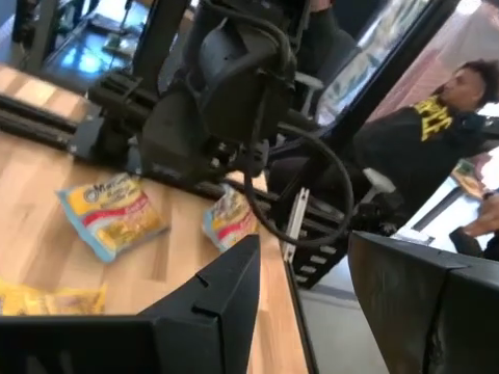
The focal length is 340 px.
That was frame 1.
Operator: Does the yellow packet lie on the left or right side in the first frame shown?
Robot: Left.
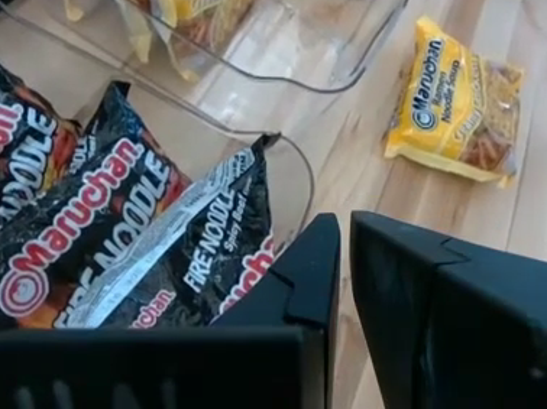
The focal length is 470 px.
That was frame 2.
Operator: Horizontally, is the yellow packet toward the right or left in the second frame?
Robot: Right.
